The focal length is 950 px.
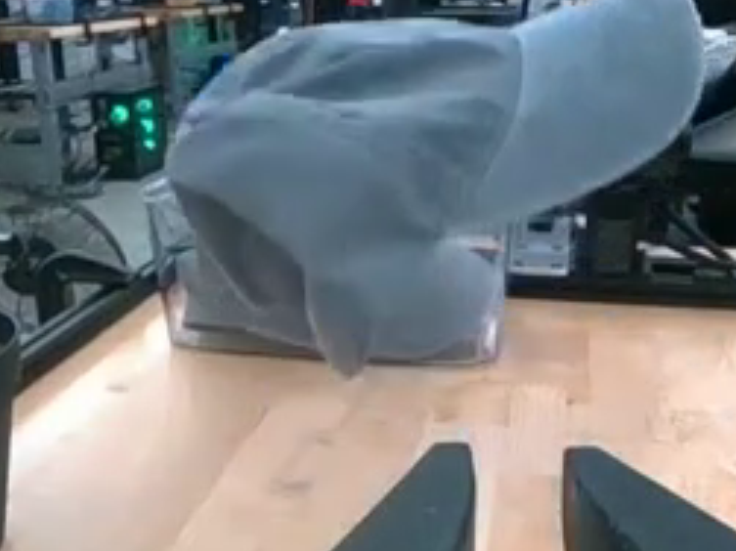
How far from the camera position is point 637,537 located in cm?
7.8

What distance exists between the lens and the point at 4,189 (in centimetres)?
366.9

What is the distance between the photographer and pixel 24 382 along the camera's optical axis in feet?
1.967

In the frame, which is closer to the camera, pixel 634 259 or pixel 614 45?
pixel 614 45

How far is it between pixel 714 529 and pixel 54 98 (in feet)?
12.532

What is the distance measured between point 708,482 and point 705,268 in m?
0.340

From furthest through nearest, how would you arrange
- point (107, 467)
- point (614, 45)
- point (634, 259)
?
1. point (634, 259)
2. point (107, 467)
3. point (614, 45)

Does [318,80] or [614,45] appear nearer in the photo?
[614,45]

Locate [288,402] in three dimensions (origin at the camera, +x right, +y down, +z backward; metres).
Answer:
(-0.047, 0.077, -0.570)

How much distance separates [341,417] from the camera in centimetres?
55.1

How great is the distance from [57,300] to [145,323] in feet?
0.264

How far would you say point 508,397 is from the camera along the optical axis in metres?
0.574

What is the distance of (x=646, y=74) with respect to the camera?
1.345ft

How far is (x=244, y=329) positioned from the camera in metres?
0.640

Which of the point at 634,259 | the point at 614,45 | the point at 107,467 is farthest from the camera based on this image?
the point at 634,259

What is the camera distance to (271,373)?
0.614 metres

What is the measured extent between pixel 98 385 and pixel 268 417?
0.119 m

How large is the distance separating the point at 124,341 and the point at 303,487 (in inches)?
9.64

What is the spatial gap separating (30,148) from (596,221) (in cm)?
329.1

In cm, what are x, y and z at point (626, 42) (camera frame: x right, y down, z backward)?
(11.2, -10.1, -41.0)

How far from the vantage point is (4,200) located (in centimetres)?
355.1

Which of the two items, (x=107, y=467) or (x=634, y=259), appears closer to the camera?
(x=107, y=467)

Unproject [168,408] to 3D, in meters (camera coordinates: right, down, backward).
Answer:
(-0.117, 0.079, -0.563)
